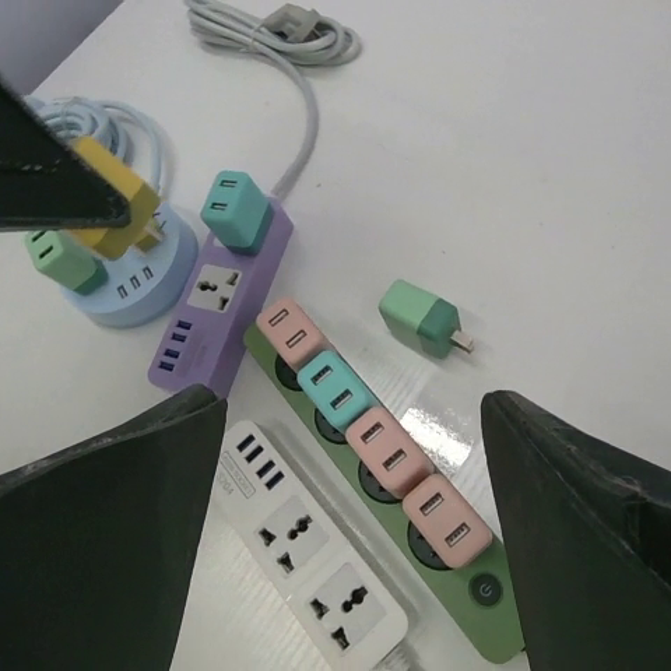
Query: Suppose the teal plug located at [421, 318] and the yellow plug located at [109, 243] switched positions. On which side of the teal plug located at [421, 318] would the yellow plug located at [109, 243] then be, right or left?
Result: right
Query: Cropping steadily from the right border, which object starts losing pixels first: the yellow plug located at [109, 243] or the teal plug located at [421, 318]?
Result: the teal plug
